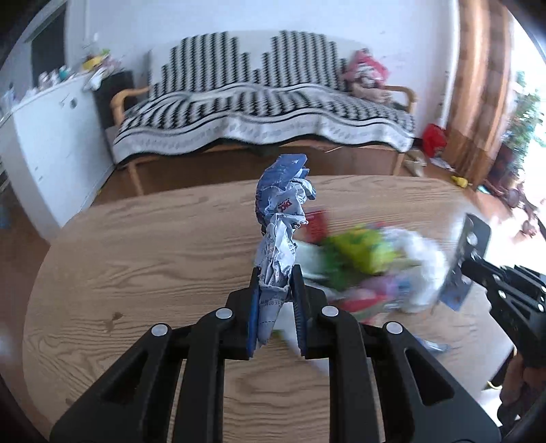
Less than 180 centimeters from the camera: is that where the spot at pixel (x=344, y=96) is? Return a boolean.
True

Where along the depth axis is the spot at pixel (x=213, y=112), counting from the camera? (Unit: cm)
82.0

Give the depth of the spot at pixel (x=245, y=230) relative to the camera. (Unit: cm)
34.2

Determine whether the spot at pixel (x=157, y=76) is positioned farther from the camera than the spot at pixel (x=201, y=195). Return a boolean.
True

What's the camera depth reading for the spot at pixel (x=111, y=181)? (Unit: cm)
128.9

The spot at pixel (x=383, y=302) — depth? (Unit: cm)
20.0

